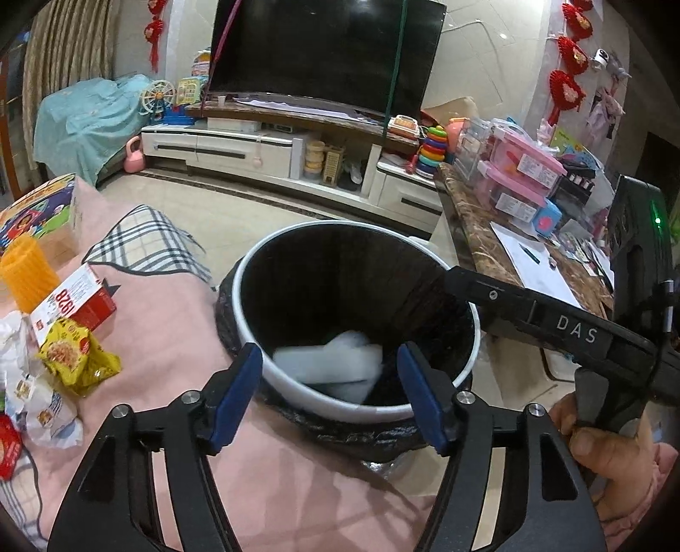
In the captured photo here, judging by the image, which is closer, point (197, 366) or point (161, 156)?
point (197, 366)

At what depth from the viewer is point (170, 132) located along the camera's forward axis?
46.28 inches

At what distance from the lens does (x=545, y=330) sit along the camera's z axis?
9.0cm

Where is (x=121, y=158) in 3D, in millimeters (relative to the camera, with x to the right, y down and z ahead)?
(-1381, -812, 1200)

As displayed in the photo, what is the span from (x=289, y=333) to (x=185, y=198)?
124.4 centimetres

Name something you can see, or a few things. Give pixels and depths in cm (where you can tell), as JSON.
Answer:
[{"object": "trash bin", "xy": [312, 297], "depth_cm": 30.9}, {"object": "yellow wrapper", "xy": [77, 356]}]

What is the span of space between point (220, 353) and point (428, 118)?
1297mm

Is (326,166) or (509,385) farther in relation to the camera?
(326,166)

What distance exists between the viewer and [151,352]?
0.157 metres

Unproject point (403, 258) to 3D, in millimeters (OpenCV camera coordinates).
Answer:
(82, -23, 274)

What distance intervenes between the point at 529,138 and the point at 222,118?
1.360 metres

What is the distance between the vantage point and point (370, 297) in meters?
0.316

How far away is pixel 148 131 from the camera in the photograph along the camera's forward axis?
1196mm

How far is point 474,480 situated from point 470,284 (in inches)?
4.72

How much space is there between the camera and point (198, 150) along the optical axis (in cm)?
121.8

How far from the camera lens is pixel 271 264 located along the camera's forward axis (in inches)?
9.36

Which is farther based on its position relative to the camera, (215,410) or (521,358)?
(521,358)

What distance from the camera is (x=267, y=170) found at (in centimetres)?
120.7
